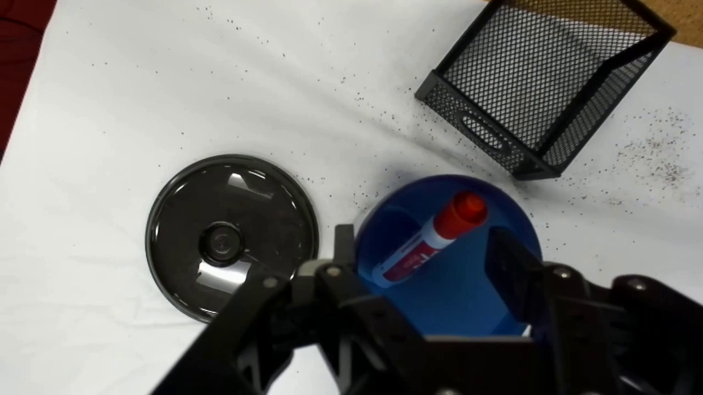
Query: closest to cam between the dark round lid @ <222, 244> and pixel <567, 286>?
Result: That's pixel <567, 286>.
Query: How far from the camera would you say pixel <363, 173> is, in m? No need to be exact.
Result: That's 0.29m.
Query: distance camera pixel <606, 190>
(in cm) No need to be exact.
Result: 29cm from the camera.
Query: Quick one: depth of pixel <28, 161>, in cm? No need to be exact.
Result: Close to 29cm.
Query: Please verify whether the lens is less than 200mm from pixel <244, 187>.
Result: No
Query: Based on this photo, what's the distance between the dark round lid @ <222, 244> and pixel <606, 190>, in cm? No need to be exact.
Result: Around 28cm.
